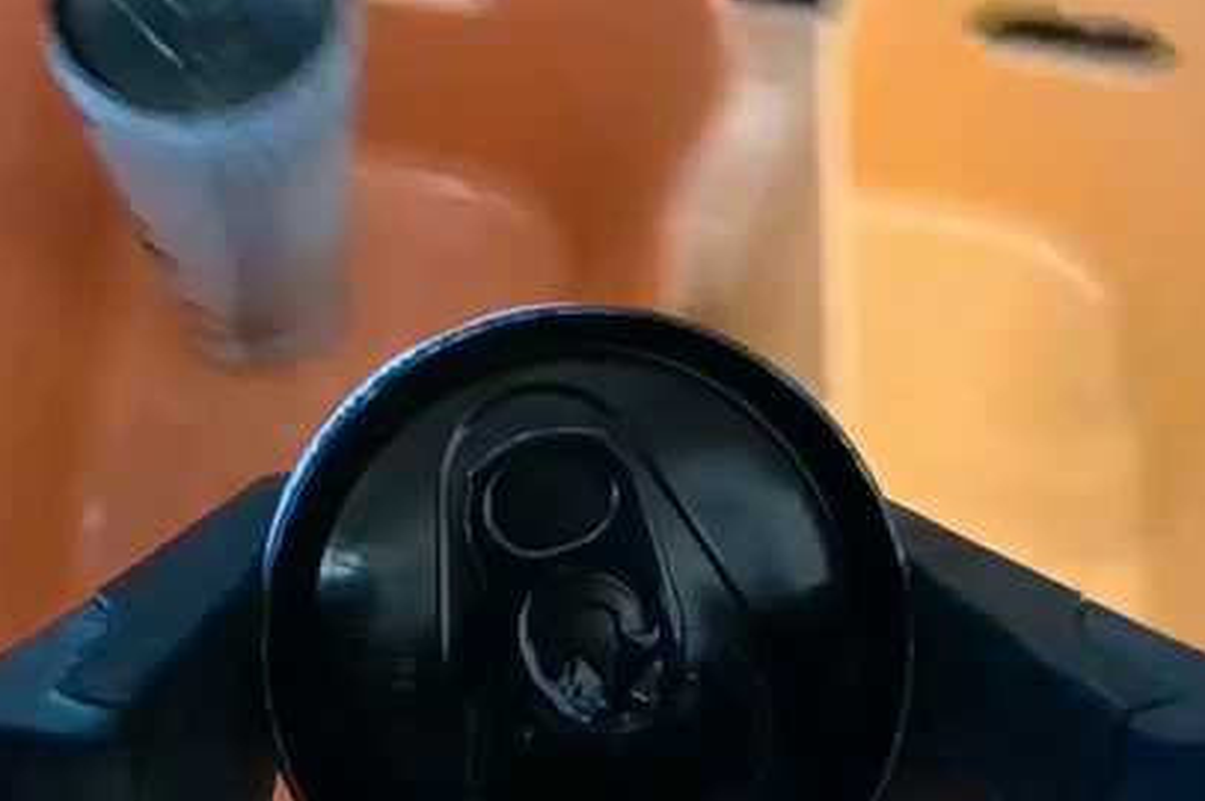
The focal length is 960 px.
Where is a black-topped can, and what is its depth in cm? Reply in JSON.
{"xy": [203, 31], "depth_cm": 17.2}
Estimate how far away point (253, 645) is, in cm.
8.0
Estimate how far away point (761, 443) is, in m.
0.080
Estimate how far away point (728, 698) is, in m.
0.074
